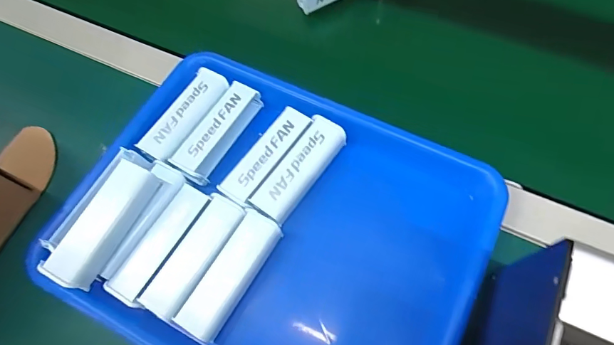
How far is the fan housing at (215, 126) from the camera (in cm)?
38.5
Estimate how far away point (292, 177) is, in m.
0.353
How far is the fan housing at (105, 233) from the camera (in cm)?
32.6
